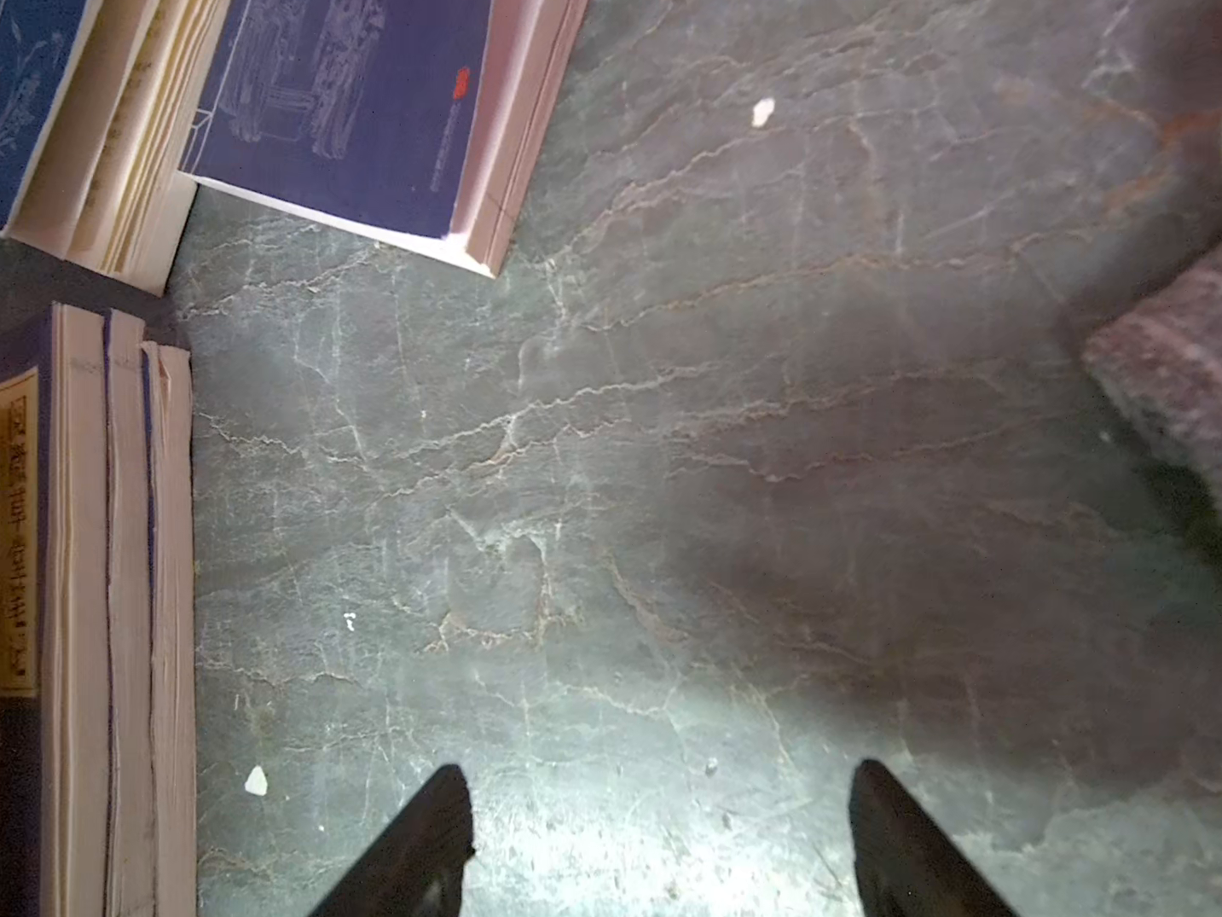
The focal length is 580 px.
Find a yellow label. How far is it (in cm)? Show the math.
Position in the image: (14, 392)
Opposite edges: (16, 377), (19, 696)
Size in the image = sqrt((19 - 16)^2 + (696 - 377)^2) = 319 px
True size: about 8.9 cm
Depth = focal length * true size / size in the image = 580 * 8.9 / 319 = 16.2 cm
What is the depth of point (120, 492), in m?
0.18
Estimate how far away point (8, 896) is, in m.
0.16
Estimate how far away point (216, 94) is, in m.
0.20
